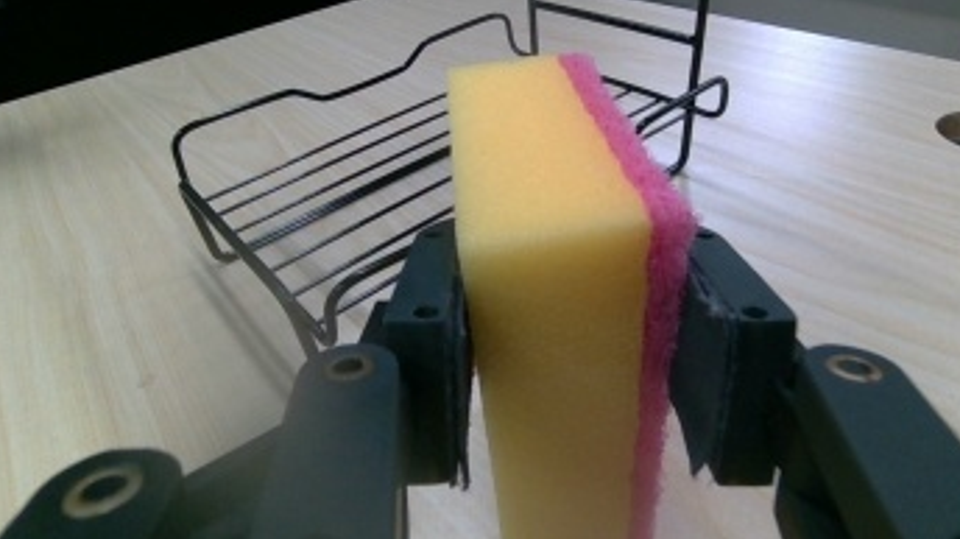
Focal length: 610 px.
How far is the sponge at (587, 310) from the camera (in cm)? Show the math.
True size ~ 2.8 cm
Endpoints: (470, 318), (679, 305)
Size in the image = sqrt((679 - 470)**2 + (318 - 305)**2) = 209 px
Depth = focal length * true size / size in the image = 610 * 2.8 / 209 = 8.2 cm
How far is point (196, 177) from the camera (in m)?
0.341
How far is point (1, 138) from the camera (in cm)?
42.2
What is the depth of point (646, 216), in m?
0.077
